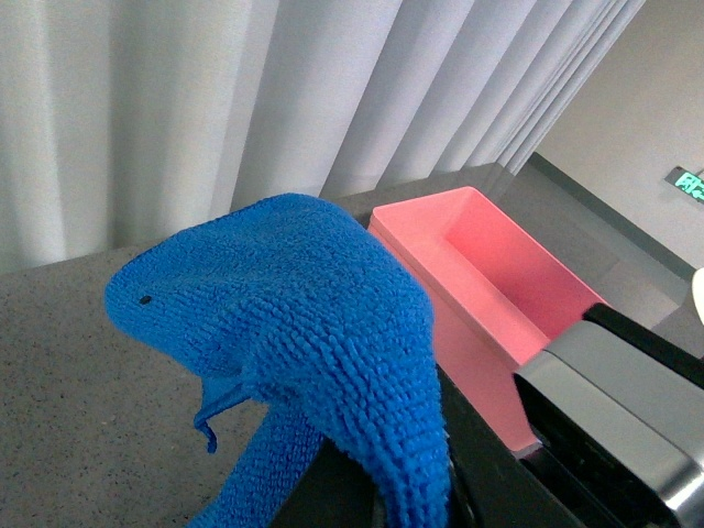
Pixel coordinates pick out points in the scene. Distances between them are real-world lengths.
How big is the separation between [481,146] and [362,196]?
43.6 cm

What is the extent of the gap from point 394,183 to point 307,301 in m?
0.867

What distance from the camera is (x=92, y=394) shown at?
38.6cm

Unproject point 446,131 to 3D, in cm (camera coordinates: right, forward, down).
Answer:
(19.2, 88.9, -28.3)

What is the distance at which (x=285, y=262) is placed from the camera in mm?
101

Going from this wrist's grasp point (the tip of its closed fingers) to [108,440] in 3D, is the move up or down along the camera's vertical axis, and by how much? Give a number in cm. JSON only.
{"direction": "down", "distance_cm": 12.0}

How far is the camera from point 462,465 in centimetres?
6.4

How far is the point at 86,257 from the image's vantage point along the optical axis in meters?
0.491

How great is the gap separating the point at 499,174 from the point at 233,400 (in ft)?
3.840

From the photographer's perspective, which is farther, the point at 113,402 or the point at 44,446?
the point at 113,402

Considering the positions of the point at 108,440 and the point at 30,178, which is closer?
the point at 108,440

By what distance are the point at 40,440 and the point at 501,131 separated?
3.548 ft

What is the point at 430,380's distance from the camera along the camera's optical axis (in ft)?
0.232

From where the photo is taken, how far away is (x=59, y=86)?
0.338m

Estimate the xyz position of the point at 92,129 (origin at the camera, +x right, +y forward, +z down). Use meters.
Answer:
(-0.235, 0.396, -0.129)

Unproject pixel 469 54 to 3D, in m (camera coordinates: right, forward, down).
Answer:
(0.203, 0.753, -0.374)

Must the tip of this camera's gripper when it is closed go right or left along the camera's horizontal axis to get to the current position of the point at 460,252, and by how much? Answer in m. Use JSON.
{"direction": "right", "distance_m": 0.181}

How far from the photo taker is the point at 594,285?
89.1 centimetres

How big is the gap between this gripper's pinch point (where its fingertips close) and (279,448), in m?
0.034

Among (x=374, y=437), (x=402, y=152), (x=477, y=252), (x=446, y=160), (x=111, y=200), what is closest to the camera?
(x=374, y=437)

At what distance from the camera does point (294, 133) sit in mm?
597

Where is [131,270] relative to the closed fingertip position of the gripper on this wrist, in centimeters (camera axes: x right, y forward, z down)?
(-7.7, 3.3, -2.2)

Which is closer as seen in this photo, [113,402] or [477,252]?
[113,402]

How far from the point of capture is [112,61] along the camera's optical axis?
382mm

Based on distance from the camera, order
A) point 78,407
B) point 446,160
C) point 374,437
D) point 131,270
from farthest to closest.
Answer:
point 446,160, point 78,407, point 131,270, point 374,437

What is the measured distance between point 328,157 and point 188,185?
233 millimetres
